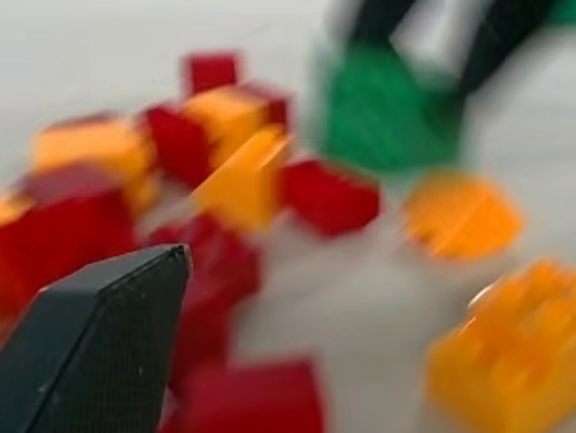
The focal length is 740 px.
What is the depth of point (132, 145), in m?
0.289
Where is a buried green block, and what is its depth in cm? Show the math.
Location: (379, 123)
Opposite edges: (323, 98), (460, 130)
Span in pixels = sqrt((460 - 323)**2 + (130 - 98)**2) = 141 px
Physical span ~ 4.2 cm
Depth = focal length * physical span / span in pixels = 740 * 4.2 / 141 = 22.0 cm
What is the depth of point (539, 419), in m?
0.201
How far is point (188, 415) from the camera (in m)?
0.151
